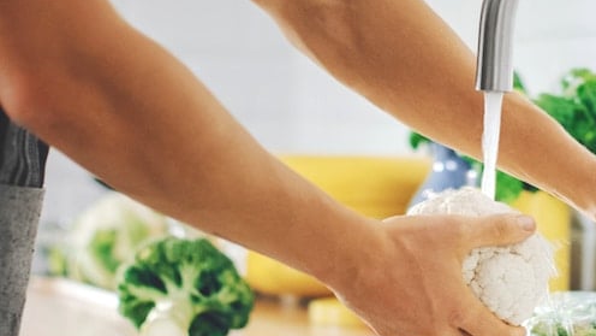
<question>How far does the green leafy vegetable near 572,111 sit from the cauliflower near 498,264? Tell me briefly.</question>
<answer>Approximately 0.58 m.</answer>
